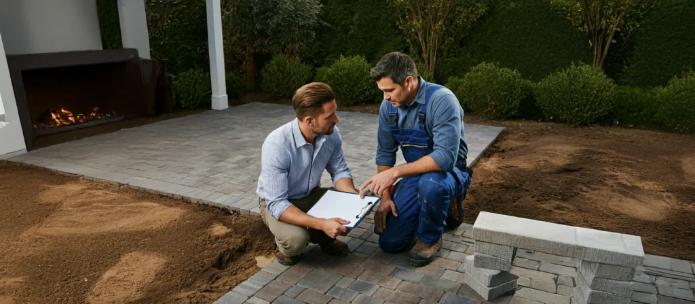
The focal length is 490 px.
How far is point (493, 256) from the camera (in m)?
3.11
